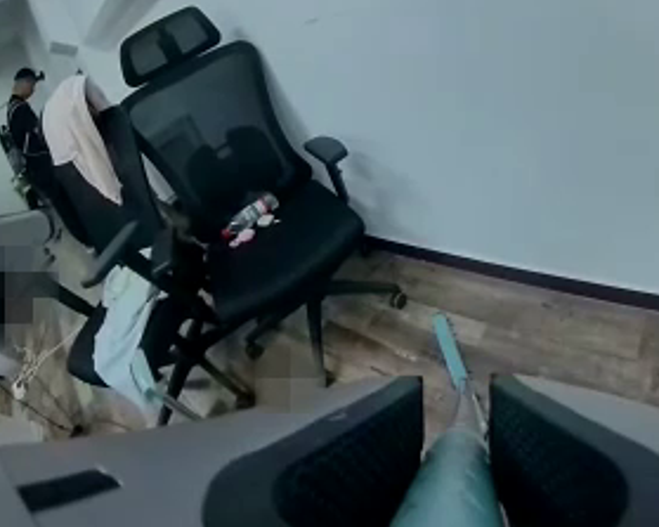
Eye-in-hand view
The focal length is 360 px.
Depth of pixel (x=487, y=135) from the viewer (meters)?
0.815

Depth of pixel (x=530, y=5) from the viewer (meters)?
0.506

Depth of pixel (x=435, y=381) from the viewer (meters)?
1.094

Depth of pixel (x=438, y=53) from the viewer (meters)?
0.740

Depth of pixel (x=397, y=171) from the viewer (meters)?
1.171

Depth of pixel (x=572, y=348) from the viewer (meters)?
0.912

